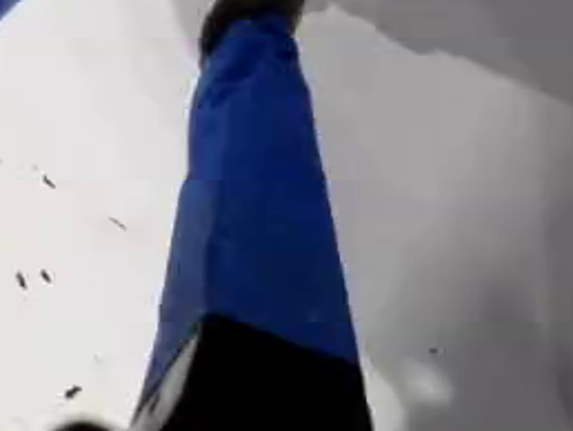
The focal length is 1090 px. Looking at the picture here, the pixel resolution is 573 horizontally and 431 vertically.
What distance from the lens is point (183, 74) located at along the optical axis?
20.2cm

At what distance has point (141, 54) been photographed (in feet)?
0.679

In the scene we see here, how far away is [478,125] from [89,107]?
88 millimetres

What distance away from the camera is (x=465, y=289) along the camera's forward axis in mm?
180

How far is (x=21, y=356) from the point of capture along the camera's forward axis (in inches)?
10.40

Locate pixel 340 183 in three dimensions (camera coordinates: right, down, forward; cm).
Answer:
(0.9, -0.6, 18.7)

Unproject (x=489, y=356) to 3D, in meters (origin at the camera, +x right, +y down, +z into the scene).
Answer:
(0.032, 0.022, 0.182)

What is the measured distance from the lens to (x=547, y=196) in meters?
0.165

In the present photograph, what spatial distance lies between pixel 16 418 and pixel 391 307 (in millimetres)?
125

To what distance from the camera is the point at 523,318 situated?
0.175 meters

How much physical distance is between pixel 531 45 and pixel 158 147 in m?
0.082

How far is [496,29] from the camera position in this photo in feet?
0.526

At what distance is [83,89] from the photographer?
8.69 inches

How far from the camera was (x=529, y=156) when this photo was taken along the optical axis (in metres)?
0.164

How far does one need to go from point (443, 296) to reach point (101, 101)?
0.266 feet

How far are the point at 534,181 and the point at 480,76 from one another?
1.7cm

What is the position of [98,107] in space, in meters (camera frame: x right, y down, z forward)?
(-0.038, -0.022, 0.220)

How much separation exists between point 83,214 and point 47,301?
29mm
